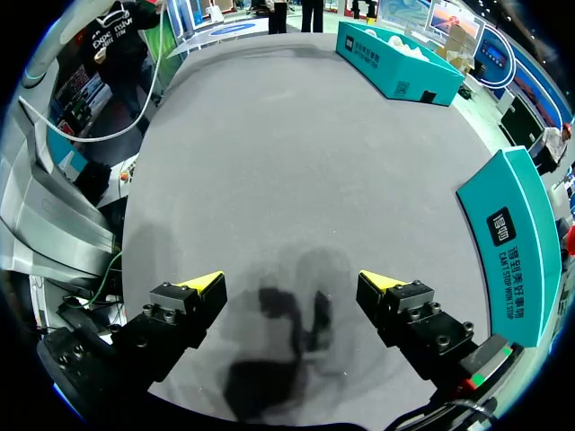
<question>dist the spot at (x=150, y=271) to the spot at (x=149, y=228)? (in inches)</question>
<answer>I get 2.9 inches.</answer>
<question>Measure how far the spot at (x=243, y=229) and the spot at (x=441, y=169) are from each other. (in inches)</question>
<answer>15.4 inches</answer>
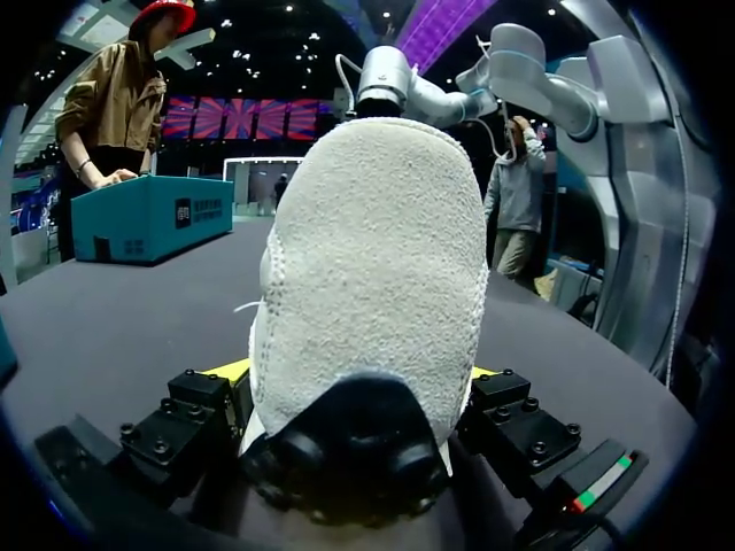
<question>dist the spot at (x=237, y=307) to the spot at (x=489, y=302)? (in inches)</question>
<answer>I get 11.7 inches.</answer>
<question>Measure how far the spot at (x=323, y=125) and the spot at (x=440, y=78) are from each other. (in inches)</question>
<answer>115.8 inches</answer>
